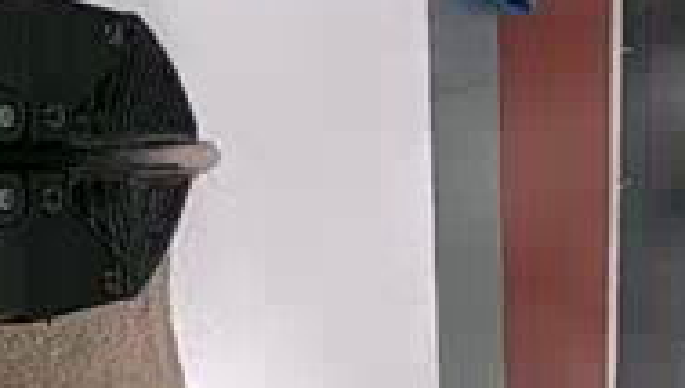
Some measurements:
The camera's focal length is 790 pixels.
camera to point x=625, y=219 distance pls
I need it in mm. 3008 mm
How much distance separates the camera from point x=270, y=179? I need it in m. 0.289 m
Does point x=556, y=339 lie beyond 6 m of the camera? no
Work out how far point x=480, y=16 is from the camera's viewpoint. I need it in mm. 1935 mm
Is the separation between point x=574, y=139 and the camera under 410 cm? yes
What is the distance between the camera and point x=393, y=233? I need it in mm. 350 mm
